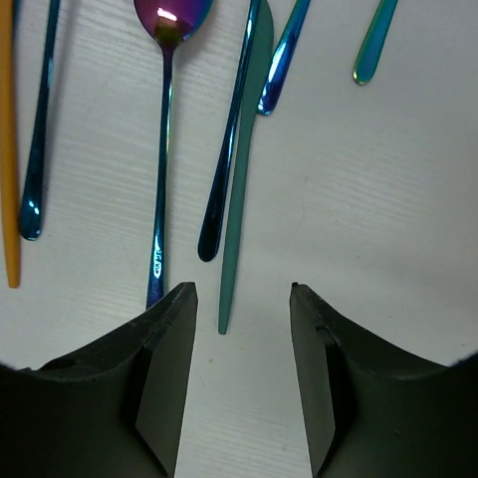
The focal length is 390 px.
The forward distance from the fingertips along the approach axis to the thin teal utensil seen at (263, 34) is 12.9 cm.
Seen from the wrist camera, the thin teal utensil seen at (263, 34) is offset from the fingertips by 1.0 cm right.
